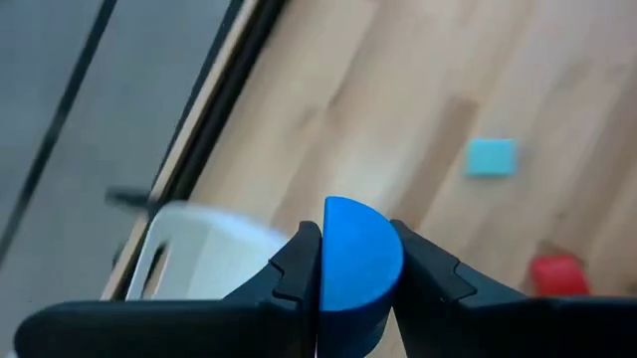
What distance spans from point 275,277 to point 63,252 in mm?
1784

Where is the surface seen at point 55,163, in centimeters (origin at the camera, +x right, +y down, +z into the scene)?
(-121.7, -8.8, 145.7)

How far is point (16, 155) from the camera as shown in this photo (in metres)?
1.525

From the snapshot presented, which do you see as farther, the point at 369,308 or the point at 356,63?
the point at 356,63

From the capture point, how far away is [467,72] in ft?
0.975

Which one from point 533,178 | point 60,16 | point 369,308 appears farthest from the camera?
point 60,16

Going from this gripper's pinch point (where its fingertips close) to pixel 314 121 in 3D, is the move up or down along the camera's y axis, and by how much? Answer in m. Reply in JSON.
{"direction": "up", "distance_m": 0.081}

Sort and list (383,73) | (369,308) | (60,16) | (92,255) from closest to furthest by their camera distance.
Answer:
(369,308)
(383,73)
(92,255)
(60,16)

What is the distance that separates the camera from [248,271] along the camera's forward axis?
33.1 cm

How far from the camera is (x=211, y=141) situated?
34.7 cm

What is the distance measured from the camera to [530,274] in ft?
0.895

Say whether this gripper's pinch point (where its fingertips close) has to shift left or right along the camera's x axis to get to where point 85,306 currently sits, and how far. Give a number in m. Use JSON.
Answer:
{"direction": "left", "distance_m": 0.037}

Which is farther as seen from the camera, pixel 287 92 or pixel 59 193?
pixel 59 193

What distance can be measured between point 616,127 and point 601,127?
10 millimetres

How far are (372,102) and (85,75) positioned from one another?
163.2 cm

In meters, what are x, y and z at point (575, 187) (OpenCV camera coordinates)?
(0.215, 0.004, 0.270)

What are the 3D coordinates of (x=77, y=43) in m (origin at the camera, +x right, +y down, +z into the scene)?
(-1.134, -0.648, 1.479)

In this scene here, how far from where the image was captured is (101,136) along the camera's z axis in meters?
1.397

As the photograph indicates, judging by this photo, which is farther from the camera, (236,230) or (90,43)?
(90,43)

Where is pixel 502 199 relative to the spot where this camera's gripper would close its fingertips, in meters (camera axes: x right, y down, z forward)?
(0.149, -0.004, 0.173)

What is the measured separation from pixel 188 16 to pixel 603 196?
4.846ft

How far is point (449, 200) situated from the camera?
0.959 ft

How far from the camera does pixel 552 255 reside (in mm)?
270

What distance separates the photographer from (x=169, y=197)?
1.160 ft

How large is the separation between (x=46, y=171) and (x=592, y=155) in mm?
1921

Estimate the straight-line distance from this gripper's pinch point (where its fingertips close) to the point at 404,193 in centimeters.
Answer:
20.4

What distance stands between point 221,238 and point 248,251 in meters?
0.033
